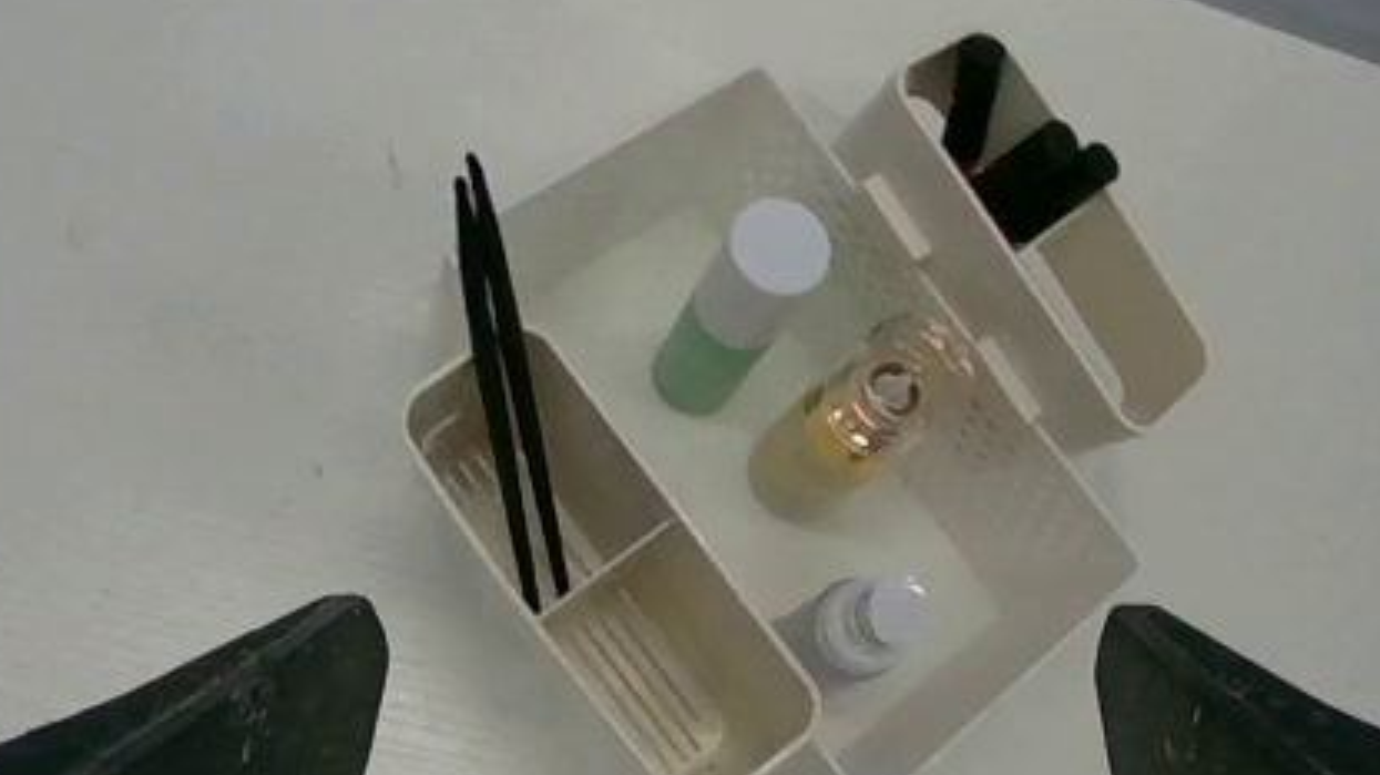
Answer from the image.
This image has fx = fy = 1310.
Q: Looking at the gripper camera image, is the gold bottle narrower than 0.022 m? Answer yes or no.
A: No.
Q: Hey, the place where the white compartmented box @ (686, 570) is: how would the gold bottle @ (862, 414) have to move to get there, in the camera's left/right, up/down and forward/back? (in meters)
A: 0.049 m left, 0.043 m down, 0.042 m back.
